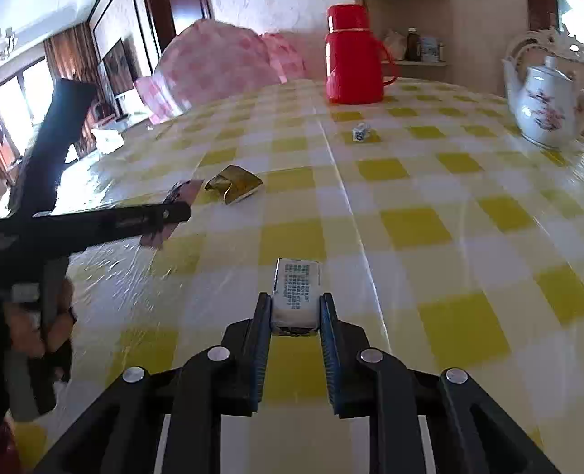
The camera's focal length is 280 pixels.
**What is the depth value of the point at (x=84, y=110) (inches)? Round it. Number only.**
5

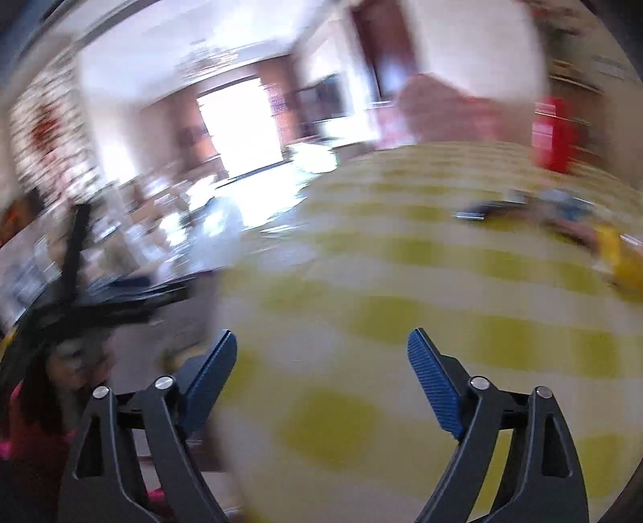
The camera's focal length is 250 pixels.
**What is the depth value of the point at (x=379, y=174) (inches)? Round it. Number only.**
23

